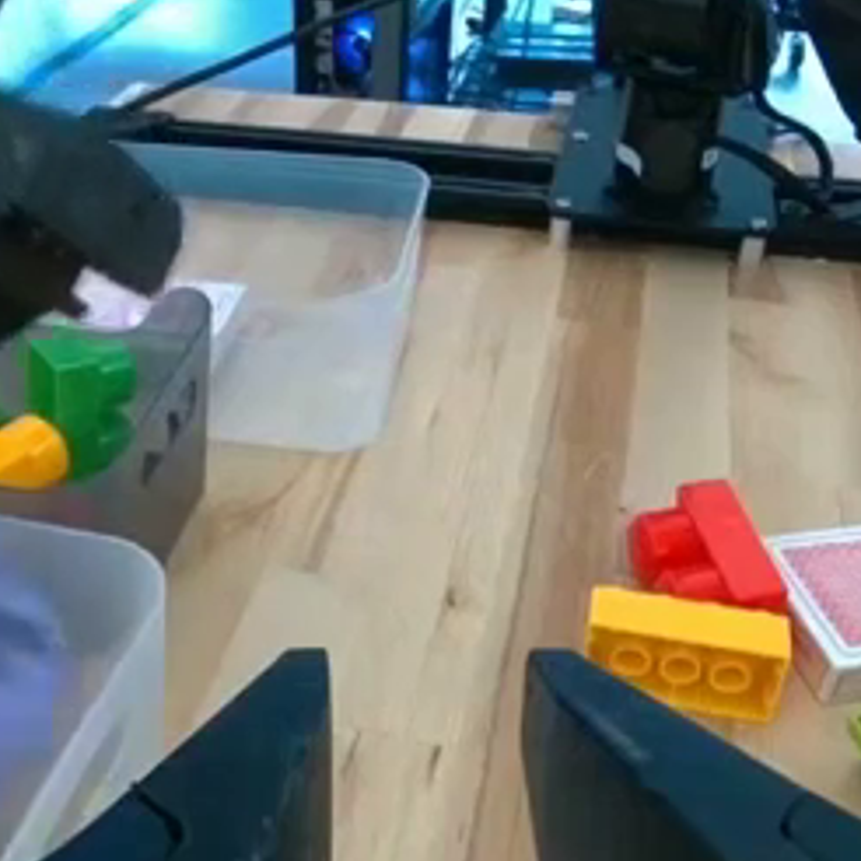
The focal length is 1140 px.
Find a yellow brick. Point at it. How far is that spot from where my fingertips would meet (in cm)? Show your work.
Where the fingertips would meet: pixel (444, 702), depth ~ 11.0 cm
Yellow brick: pixel (701, 652), depth ~ 37.0 cm
Ahead = object depth - fingertip depth = 37.0 - 11.0 = 26.0 cm
Right of the fingertips ~ 10.8 cm
Down from the fingertips ~ 2.9 cm
Distance = sqrt(ahead**2 + right**2 + down**2) = sqrt(26.0**2 + 10.8**2 + 2.9**2) = 28.3 cm
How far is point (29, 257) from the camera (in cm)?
23.1
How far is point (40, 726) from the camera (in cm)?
37.4
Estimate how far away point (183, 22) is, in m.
3.620
